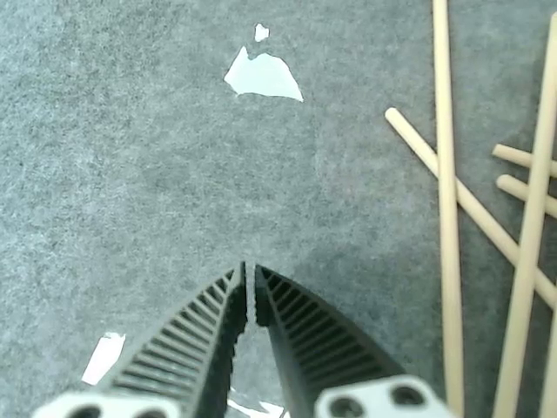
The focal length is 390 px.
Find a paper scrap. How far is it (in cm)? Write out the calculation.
Location: (265, 74)
Opposite edges: (261, 94), (274, 56)
Apparent size = √((274 - 261)² + (94 - 56)²) = 40 px
Physical size ≈ 2.0 cm
Depth = focal length · physical size / apparent size = 390 · 2.0 / 40 = 19.5 cm
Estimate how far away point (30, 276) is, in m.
0.186
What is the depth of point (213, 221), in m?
0.172
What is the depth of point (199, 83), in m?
0.191
